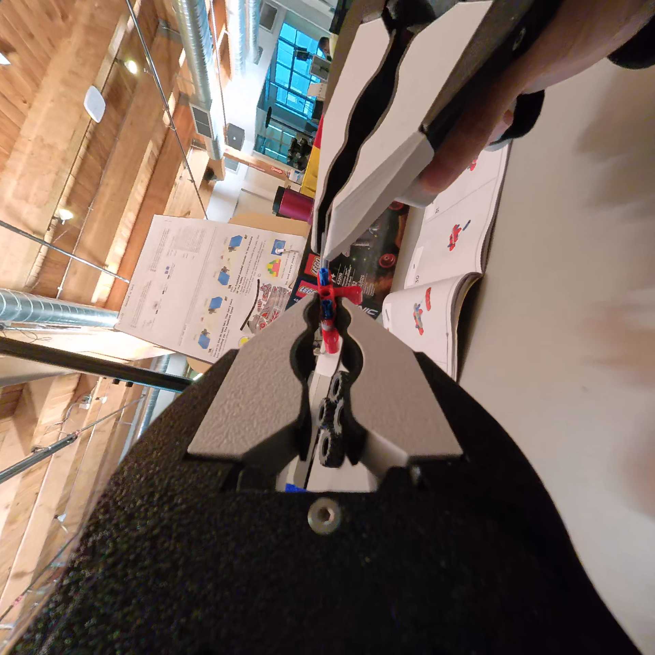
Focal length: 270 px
How far is the blue pin at (322, 273) from where the picture was taken?
[A] 29.0cm
[B] 14.2cm
=> [B] 14.2cm
Does the camera see pixel (472, 463) at a greater distance than the board at (209, 283)?
[A] Yes
[B] No
=> [B] No
What is the depth value of pixel (208, 375)?
[A] 4.4cm
[B] 6.1cm
[C] 8.6cm
=> [C] 8.6cm
which of pixel (124, 247) and pixel (638, 113) does the camera see from farther away
[A] pixel (124, 247)
[B] pixel (638, 113)
=> [A] pixel (124, 247)
Could you estimate how far pixel (202, 43) is from the camera?
[A] 796.0cm
[B] 75.3cm
[C] 165.3cm
[D] 362.7cm
=> [D] 362.7cm
